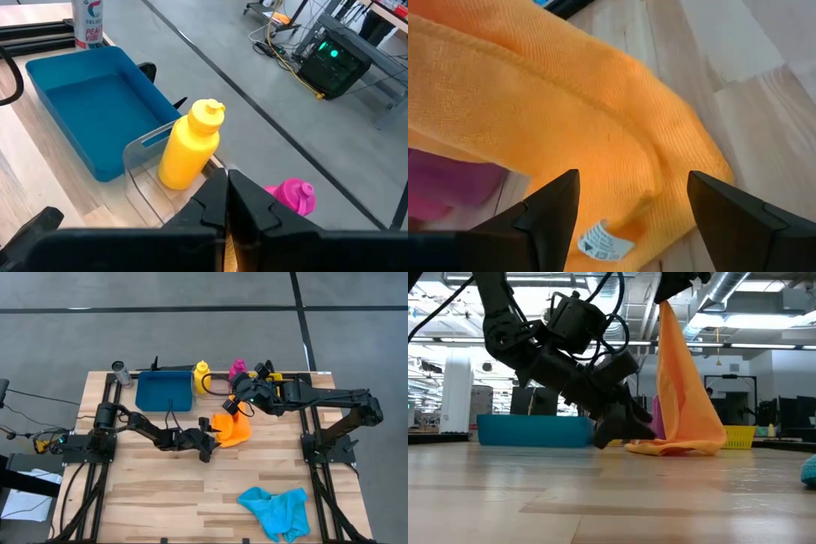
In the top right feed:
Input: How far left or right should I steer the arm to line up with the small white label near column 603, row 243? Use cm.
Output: 1.5cm left
